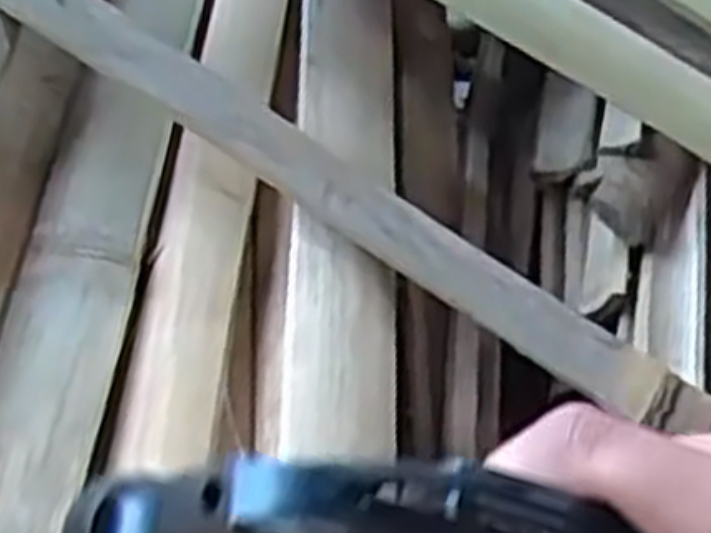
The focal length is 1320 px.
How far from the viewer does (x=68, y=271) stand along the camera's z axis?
36.8 centimetres

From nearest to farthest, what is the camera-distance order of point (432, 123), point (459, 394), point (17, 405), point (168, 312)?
point (17, 405)
point (168, 312)
point (459, 394)
point (432, 123)

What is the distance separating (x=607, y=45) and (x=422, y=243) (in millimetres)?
99

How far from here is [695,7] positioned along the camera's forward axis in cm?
47.1

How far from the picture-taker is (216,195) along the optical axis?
40.5 cm

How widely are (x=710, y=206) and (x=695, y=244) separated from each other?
0.02 metres

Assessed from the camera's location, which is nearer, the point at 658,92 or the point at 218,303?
the point at 218,303

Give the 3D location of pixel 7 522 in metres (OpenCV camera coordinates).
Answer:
(-0.083, 0.061, 0.316)

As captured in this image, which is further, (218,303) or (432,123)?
(432,123)

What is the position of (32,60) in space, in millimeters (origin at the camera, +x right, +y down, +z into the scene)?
(-103, -66, 428)

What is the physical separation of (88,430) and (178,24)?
0.561 feet

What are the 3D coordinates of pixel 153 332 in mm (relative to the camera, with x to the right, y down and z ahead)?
(-56, 19, 370)

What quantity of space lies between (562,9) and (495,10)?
0.02m

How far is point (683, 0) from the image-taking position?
0.47 metres

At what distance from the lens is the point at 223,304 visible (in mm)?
384

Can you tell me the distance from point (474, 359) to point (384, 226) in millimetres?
62

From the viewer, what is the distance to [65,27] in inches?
15.54

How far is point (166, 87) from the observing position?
39.1 cm

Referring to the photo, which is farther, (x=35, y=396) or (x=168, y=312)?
(x=168, y=312)

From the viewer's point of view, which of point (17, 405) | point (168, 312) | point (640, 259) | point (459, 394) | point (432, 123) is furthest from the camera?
point (432, 123)

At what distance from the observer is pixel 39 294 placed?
0.36 metres

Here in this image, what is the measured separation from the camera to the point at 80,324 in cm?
35.7

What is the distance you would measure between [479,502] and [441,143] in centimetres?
32.3
